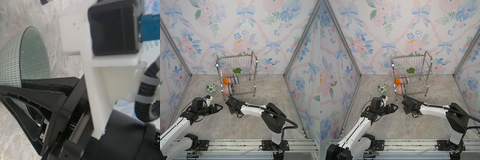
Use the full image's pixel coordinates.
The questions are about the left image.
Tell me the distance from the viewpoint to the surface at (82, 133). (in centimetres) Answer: 16.5 centimetres
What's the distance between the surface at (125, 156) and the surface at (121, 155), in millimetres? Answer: 3 millimetres
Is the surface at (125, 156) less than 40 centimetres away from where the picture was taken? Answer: Yes
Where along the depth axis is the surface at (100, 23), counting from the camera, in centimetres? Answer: 13.5 centimetres
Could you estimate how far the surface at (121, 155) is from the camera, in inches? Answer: 7.1 inches
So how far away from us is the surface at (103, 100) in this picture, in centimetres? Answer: 16.6 centimetres
